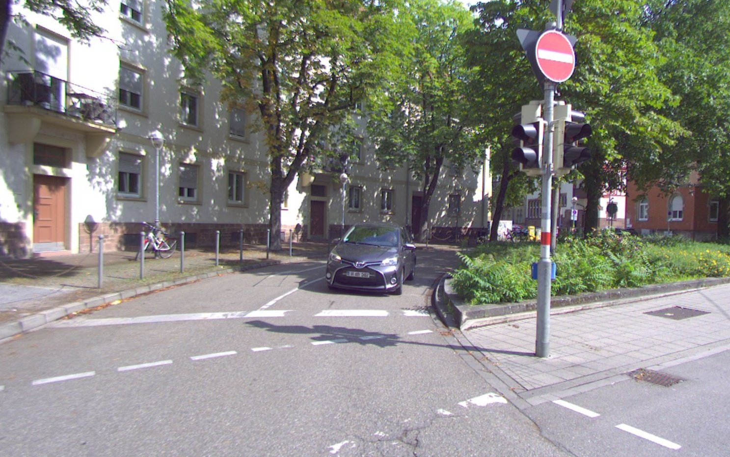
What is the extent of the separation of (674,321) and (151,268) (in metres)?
11.8

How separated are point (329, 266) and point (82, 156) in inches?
412

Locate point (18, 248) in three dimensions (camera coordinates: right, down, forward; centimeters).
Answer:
(-945, 52, 1393)

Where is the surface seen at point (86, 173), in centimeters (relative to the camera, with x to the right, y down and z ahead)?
(-893, -170, 1627)

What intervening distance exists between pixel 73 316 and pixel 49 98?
10.4m

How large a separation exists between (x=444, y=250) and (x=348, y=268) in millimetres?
15008

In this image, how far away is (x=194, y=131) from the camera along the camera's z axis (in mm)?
21082

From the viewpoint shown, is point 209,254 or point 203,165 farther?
point 203,165

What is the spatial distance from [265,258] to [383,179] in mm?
17022

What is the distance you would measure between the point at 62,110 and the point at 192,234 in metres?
8.03

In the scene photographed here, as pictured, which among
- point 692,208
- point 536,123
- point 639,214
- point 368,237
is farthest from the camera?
point 639,214

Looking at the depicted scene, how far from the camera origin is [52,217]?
15306 millimetres

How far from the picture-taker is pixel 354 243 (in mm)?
10660

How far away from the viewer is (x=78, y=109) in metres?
15.9

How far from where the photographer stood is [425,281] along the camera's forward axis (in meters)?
12.4

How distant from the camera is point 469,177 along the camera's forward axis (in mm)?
37781

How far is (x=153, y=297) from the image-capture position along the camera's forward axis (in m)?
9.32

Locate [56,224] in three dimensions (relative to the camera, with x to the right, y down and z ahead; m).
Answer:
(-9.40, -0.13, 15.52)

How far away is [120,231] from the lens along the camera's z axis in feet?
57.8

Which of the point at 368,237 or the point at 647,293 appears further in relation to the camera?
the point at 368,237

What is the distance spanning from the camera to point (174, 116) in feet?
65.7

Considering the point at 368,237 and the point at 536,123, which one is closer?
the point at 536,123

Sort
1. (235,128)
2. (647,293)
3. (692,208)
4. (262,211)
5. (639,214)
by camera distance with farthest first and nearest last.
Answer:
(639,214), (692,208), (262,211), (235,128), (647,293)
